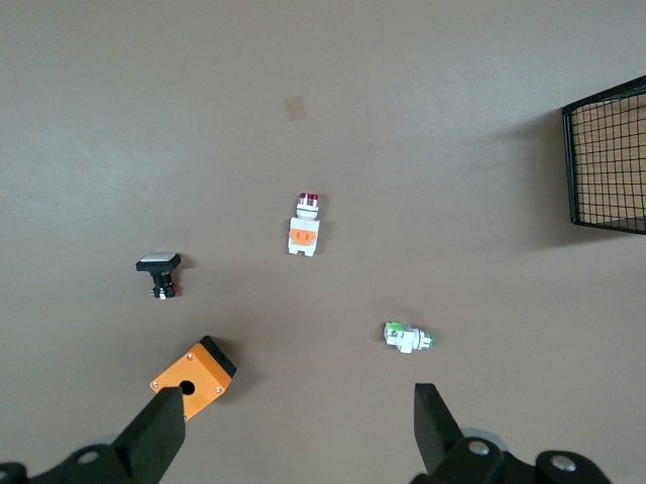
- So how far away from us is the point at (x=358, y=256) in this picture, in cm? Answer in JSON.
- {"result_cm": 54.6}
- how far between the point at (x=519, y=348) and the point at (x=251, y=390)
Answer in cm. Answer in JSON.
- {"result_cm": 39.6}
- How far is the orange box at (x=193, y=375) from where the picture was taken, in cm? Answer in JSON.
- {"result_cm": 51.3}
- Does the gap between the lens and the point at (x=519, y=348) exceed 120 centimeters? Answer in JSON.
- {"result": false}
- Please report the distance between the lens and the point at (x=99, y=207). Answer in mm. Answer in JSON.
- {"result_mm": 549}
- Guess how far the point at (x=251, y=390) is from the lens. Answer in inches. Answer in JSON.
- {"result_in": 23.0}
